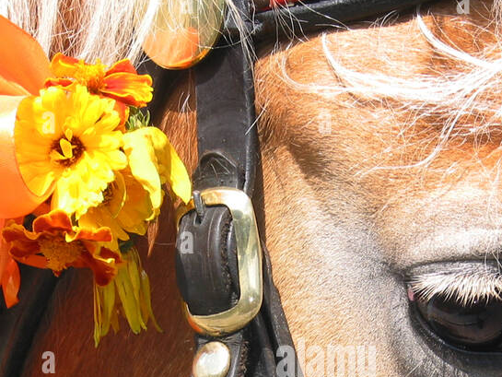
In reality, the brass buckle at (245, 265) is 2.8 cm wide.
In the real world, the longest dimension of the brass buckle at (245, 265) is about 4.7 cm.
